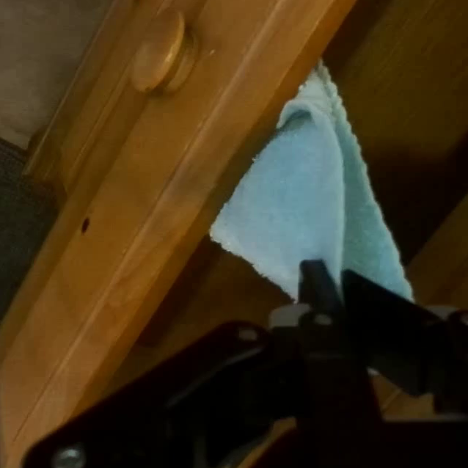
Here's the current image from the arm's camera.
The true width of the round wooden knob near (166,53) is 2.9cm.
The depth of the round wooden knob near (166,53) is 25.9cm.
